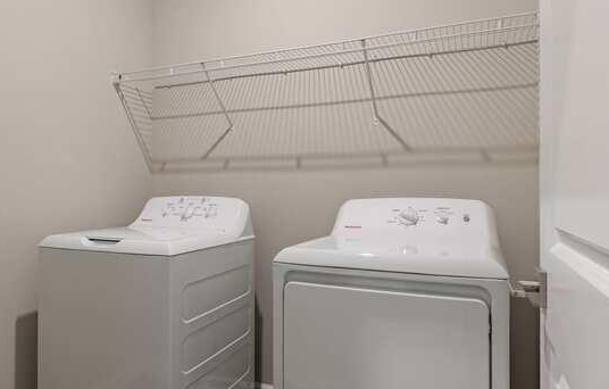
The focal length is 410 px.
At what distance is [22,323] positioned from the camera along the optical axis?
1.70m

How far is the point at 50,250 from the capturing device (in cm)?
160

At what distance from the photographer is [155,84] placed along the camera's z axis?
2.44m

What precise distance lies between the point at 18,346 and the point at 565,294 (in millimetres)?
1988

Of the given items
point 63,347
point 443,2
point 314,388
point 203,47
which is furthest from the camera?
point 203,47

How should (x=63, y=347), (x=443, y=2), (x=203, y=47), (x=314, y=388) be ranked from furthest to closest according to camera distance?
1. (x=203, y=47)
2. (x=443, y=2)
3. (x=63, y=347)
4. (x=314, y=388)

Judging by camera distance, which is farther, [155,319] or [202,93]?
[202,93]

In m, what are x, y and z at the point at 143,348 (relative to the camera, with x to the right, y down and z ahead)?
(-0.58, 0.55, 1.45)

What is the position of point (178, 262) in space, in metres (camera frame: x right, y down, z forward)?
(-0.45, 0.24, 1.46)

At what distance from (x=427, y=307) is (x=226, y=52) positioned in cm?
176

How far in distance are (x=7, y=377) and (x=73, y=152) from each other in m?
1.00

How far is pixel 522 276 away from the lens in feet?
5.84

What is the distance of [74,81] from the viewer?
76.1 inches

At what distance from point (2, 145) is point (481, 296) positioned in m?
1.84

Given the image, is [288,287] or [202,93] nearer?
[288,287]

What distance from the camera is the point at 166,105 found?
243 cm

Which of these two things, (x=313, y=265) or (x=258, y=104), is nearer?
(x=313, y=265)

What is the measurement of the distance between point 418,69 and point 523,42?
43cm

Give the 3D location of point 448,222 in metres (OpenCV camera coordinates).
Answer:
(0.57, 0.11, 1.66)

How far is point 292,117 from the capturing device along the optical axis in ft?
7.07

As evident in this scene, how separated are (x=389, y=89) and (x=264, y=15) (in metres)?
0.81

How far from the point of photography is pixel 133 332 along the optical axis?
4.81 feet

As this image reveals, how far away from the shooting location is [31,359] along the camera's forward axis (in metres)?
1.74
